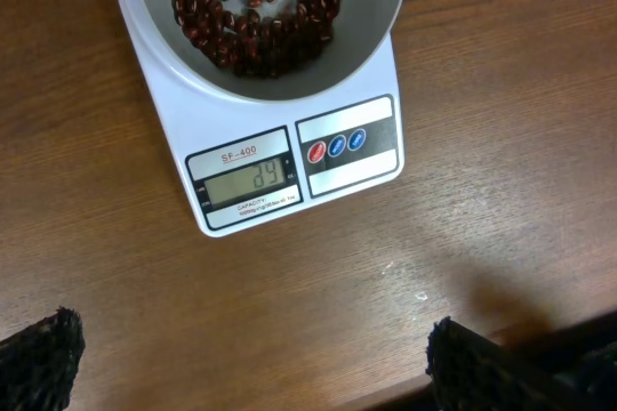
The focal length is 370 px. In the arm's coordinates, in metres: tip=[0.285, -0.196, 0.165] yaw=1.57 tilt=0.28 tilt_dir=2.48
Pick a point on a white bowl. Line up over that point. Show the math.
White bowl: pixel (361, 24)
Spot straight below the gripper: (219, 202)
Offset right in the picture ≈ 0.068 m
Offset up in the picture ≈ 0.101 m
Picture right, in the arm's axes = (cos(yaw), sin(yaw)) = (cos(1.57), sin(1.57)) = (0.001, 1.000)
Picture up, in the arm's axes = (-sin(yaw), cos(yaw)) = (-1.000, 0.001)
Move = offset right * picture right + offset up * picture up = 0.068 * (0.001, 1.000) + 0.101 * (-1.000, 0.001) = (-0.101, 0.068) m
New position = tip + move = (0.285, -0.196) + (-0.101, 0.068) = (0.184, -0.128) m
Distance to move = sqrt((-0.101)^2 + 0.068^2) = 0.122 m
Lined up before moving (within 0.02 m)? 0.122 >= 0.02, so no
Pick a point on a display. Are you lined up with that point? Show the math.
Display: pixel (250, 180)
Spot straight below the gripper: (219, 202)
Offset right in the picture ≈ 0.021 m
Offset up in the picture ≈ 0.014 m
Picture right, in the arm's axes = (cos(yaw), sin(yaw)) = (cos(1.57), sin(1.57)) = (0.001, 1.000)
Picture up, in the arm's axes = (-sin(yaw), cos(yaw)) = (-1.000, 0.001)
Move = offset right * picture right + offset up * picture up = 0.021 * (0.001, 1.000) + 0.014 * (-1.000, 0.001) = (-0.014, 0.021) m
New position = tip + move = (0.285, -0.196) + (-0.014, 0.021) = (0.271, -0.175) m
Distance to move = sqrt((-0.014)^2 + 0.021^2) = 0.025 m
Lined up (within 0.02 m)? 0.025 >= 0.02, so no
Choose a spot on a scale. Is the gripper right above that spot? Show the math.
Scale: pixel (273, 158)
Spot straight below the gripper: (219, 202)
Offset right in the picture ≈ 0.035 m
Offset up in the picture ≈ 0.029 m
Picture right, in the arm's axes = (cos(yaw), sin(yaw)) = (cos(1.57), sin(1.57)) = (0.001, 1.000)
Picture up, in the arm's axes = (-sin(yaw), cos(yaw)) = (-1.000, 0.001)
Move = offset right * picture right + offset up * picture up = 0.035 * (0.001, 1.000) + 0.029 * (-1.000, 0.001) = (-0.029, 0.035) m
New position = tip + move = (0.285, -0.196) + (-0.029, 0.035) = (0.256, -0.161) m
Distance to move = sqrt((-0.029)^2 + 0.035^2) = 0.045 m
Lined up (within 0.02 m)? 0.045 >= 0.02, so no
